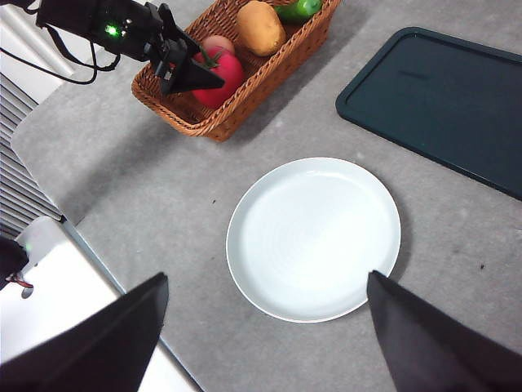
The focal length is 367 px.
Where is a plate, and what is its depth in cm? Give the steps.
Position in the image: (314, 237)
Edges: (226, 240), (400, 240)
Apparent size = 400 − 226 = 174 px
Physical size ≈ 18.2 cm
Distance = focal length × physical size ÷ apparent size = 367 × 18.2 ÷ 174 = 38.4 cm
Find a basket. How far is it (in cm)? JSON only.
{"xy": [237, 87], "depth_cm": 49.1}
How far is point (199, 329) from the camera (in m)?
0.391
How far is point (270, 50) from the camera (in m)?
0.514
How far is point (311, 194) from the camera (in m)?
0.421
